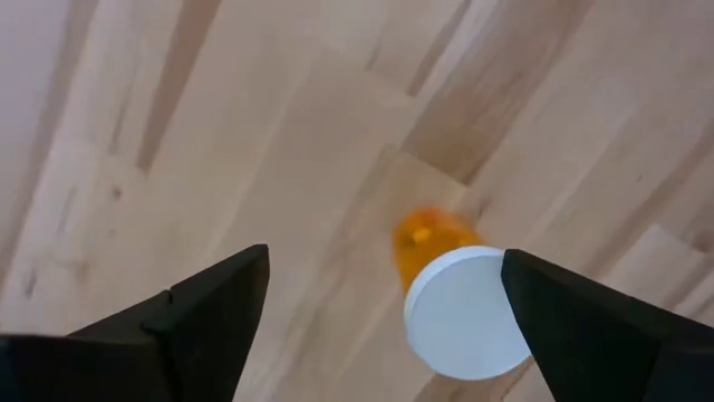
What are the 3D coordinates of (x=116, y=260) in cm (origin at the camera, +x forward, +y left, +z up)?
(18.0, 12.2, -2.9)

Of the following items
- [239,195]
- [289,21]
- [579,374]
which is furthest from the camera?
[239,195]

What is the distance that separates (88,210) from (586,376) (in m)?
0.206

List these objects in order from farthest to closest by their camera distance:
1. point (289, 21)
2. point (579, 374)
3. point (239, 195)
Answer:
point (239, 195)
point (289, 21)
point (579, 374)

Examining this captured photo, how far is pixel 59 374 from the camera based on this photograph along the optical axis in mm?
40

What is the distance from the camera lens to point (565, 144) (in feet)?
0.538

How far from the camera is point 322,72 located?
6.14 inches

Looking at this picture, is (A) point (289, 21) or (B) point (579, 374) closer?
(B) point (579, 374)

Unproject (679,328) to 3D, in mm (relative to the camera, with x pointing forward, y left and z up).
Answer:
(62, -56, -22)

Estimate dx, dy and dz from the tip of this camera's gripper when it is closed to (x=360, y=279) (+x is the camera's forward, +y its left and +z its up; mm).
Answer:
(73, 9, -19)

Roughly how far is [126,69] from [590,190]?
0.714 feet

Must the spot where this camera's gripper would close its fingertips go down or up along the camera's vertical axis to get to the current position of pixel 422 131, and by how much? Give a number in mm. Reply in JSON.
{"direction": "up", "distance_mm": 52}

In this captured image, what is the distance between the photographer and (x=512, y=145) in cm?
16.4

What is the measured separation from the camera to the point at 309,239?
17.7 cm

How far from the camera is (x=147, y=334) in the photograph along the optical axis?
0.187 ft

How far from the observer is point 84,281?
0.602 ft

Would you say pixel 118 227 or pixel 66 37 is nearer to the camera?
pixel 66 37

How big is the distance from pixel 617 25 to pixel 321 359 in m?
0.210

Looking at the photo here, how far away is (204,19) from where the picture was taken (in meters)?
0.150

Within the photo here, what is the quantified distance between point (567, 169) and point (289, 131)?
0.129 m

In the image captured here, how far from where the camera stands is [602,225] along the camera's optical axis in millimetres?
174

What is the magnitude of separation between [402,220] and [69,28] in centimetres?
16.6

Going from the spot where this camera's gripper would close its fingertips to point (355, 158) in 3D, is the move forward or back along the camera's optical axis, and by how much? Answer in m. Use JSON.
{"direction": "forward", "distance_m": 0.056}

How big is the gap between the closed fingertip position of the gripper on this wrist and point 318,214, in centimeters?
7.2

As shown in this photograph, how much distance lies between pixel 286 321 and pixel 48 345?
15.9 cm

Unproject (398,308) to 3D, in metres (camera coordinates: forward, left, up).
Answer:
(0.187, -0.020, -0.054)

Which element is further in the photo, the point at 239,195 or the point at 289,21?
the point at 239,195
